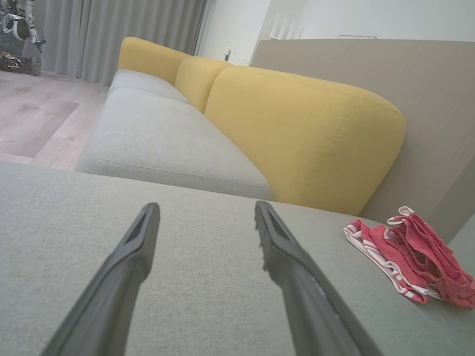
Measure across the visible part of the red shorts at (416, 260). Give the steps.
True size ≈ 9.7 cm
Edge pixels: (393, 284), (439, 238)
Size in pixels = √((439 - 393)² + (284 - 238)²) = 65 px
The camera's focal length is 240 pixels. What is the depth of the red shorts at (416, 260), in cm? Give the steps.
Distance from the camera = focal length × true size / size in pixels = 240 × 9.7 / 65 = 35.8 cm
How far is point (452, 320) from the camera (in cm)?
34.3
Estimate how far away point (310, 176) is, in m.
0.716
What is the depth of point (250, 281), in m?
0.290
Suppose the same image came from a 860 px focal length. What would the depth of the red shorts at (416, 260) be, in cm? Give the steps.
Distance from the camera = focal length × true size / size in pixels = 860 × 9.7 / 65 = 128.3 cm
